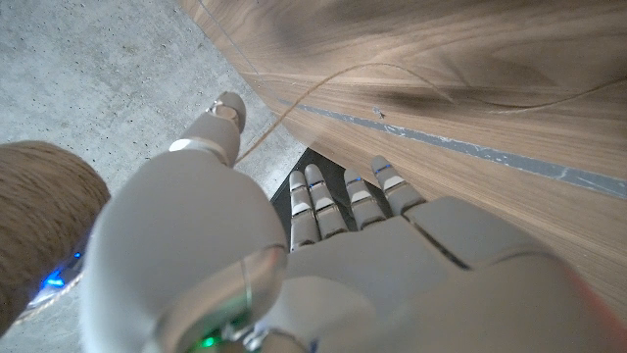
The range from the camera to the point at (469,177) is 263 mm.
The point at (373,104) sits 291 mm from the camera.
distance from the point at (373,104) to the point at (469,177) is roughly 143 mm
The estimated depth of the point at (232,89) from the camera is 789 mm.
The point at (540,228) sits 242 mm from the camera.
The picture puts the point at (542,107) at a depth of 145 mm.
